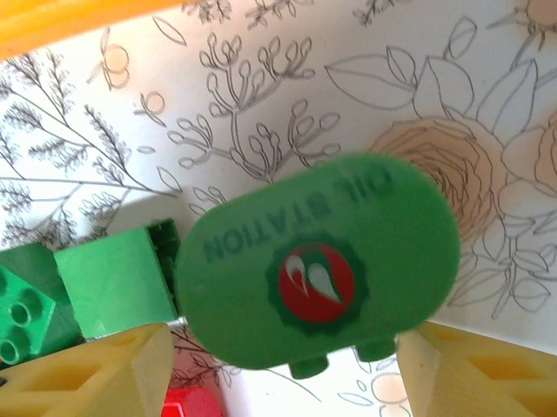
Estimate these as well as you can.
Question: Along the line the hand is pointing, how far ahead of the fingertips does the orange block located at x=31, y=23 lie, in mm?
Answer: 25 mm

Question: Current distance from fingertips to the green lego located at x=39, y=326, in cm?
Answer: 8.5 cm

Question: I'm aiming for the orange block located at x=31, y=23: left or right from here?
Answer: left

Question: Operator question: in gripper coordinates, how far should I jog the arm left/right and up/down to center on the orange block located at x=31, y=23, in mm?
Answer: 62 mm left; 78 mm up

